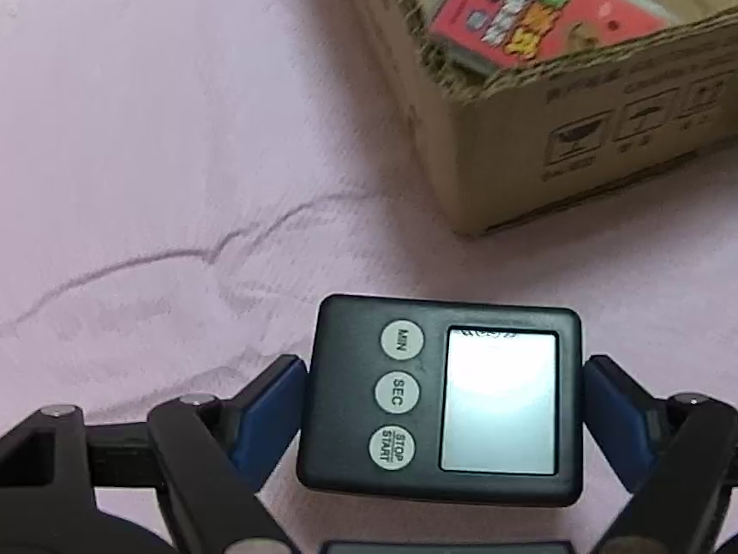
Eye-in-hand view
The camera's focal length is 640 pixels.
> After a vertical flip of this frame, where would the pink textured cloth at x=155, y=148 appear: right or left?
left
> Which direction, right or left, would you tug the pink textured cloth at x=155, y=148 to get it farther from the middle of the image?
left
